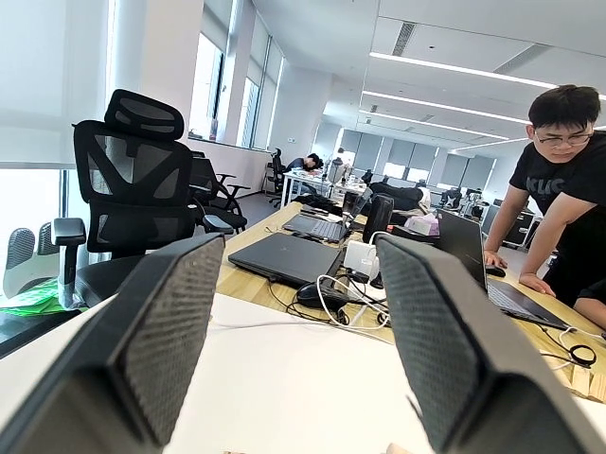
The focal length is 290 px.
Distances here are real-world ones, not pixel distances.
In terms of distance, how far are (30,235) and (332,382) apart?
5.142 feet

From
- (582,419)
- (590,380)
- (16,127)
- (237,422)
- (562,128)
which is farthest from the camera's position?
(16,127)

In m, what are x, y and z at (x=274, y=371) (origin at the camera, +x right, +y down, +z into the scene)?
(-0.037, 0.186, 0.389)

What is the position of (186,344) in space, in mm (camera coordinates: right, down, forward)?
(-30, 29, 75)

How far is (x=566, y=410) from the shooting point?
3.9 centimetres

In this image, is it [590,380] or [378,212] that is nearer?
[590,380]

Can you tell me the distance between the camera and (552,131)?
92.6 centimetres

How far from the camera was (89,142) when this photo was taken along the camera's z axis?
3.521 feet

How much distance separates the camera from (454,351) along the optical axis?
0.182ft

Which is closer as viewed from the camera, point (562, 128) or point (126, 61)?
point (562, 128)

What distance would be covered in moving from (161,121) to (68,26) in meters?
0.55

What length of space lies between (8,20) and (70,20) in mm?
270

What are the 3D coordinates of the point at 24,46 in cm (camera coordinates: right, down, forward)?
(-106.2, -72.0, 106.2)

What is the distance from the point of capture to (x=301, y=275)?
0.68m

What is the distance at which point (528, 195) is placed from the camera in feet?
4.01

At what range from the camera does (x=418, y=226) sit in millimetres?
1280

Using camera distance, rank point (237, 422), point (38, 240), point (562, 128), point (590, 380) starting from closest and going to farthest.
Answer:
point (237, 422) → point (590, 380) → point (562, 128) → point (38, 240)

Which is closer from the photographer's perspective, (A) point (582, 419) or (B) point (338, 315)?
(A) point (582, 419)

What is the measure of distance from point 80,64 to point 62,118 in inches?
10.09

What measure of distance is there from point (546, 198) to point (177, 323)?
4.759 ft

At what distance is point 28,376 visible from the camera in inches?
11.80

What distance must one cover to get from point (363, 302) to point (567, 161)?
3.253 ft

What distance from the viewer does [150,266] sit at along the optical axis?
69 mm
